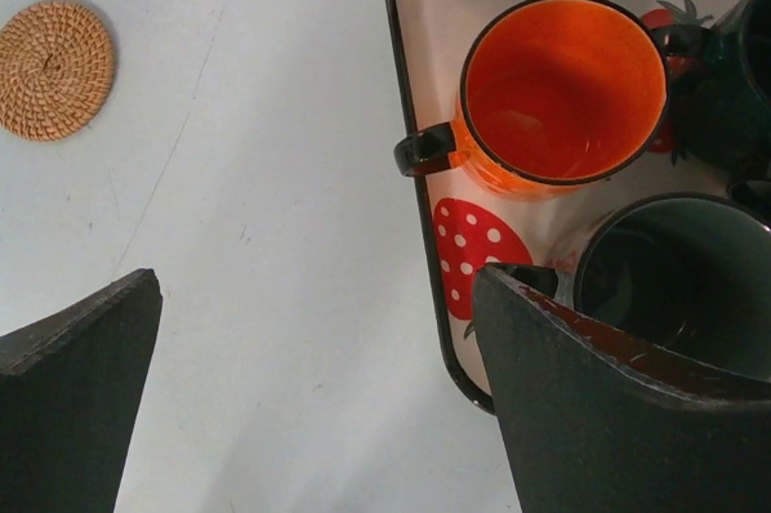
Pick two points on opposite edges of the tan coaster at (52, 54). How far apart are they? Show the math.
Real size ≈ 10.0 cm
Edge pixels: (17, 134), (82, 5)
Apparent size = sqrt((82 - 17)^2 + (134 - 5)^2) = 144 px
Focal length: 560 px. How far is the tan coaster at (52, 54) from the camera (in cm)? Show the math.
Depth = focal length * real size / apparent size = 560 * 10.0 / 144 = 38.9 cm
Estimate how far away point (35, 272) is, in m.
0.373
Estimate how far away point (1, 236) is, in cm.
37.9
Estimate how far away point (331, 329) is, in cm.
33.8
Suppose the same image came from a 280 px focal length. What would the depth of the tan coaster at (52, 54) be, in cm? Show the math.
Depth = focal length * real size / apparent size = 280 * 10.0 / 144 = 19.4 cm
